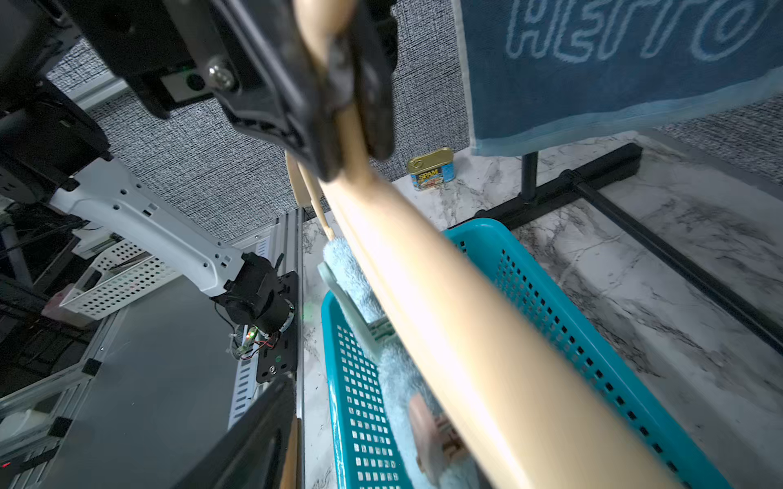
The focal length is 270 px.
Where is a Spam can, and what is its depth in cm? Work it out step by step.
Position in the image: (430, 168)
Edge pixels: (410, 176), (452, 162)
Apparent size = √((452 - 410)² + (176 - 162)²) = 44 px
Physical size ≈ 9.3 cm
Depth = focal length × physical size / apparent size = 270 × 9.3 / 44 = 57.1 cm
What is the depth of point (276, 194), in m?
0.71
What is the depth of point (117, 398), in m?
0.54
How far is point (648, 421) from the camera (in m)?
0.21
